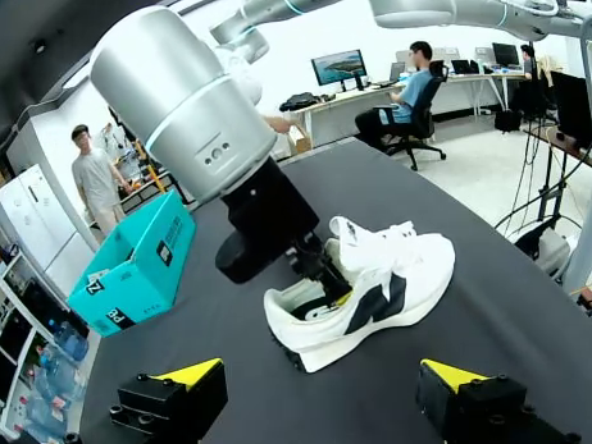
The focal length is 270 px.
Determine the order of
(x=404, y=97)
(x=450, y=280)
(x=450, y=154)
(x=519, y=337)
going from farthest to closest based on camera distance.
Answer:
1. (x=450, y=154)
2. (x=404, y=97)
3. (x=450, y=280)
4. (x=519, y=337)

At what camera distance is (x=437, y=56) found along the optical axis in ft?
9.384

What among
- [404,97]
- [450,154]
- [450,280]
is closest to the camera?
[450,280]

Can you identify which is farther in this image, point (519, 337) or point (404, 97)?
point (404, 97)

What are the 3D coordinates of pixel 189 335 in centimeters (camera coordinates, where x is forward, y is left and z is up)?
(46.5, 21.4, -21.3)

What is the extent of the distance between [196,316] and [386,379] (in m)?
0.391

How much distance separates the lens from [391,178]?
27.49 inches

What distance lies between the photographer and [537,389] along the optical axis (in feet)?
0.554

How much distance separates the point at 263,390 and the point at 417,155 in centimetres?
279.5

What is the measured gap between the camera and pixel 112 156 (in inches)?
116.76

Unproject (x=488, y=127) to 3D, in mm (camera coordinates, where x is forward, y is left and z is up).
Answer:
(2816, -2515, 1403)

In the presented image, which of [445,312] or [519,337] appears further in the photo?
[445,312]

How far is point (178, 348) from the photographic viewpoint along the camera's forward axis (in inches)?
17.50

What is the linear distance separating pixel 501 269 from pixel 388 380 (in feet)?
0.833

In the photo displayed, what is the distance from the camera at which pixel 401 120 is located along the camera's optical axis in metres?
2.150

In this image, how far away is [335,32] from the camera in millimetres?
2692

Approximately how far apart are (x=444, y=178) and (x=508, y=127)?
174.2 centimetres

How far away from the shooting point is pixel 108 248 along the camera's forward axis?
75.0 cm

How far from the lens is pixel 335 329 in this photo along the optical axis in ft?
0.979

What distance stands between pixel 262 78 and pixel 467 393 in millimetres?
3364

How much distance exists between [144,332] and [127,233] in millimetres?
482

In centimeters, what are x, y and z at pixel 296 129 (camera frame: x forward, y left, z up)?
(297.6, 0.9, 105.8)

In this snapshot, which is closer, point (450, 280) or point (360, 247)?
point (360, 247)
